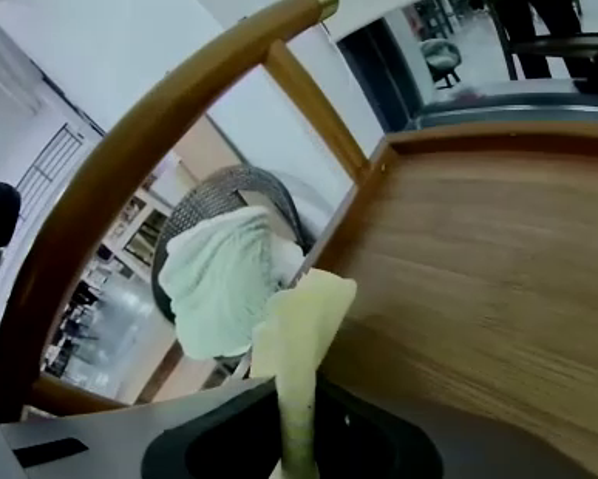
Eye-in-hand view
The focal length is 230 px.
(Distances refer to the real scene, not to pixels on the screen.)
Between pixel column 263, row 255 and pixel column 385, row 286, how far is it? 40.7 centimetres
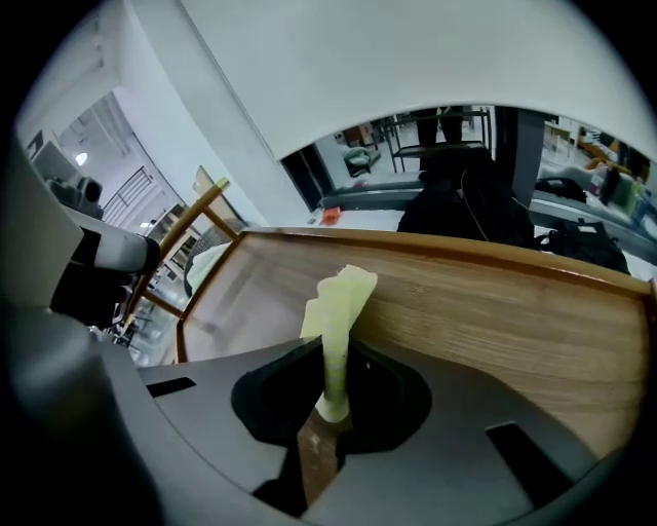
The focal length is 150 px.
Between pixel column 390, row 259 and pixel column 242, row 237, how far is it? 35.3 centimetres
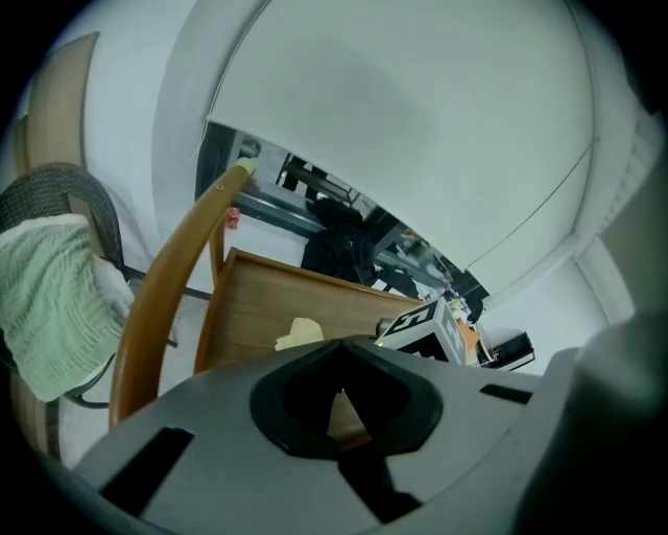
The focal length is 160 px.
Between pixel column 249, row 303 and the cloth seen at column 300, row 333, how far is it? 8.7 centimetres
